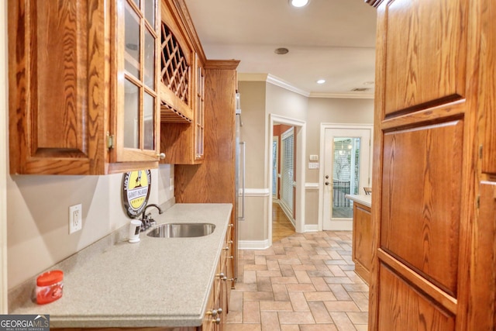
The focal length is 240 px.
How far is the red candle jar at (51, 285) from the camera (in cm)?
85.4
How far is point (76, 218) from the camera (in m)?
1.120
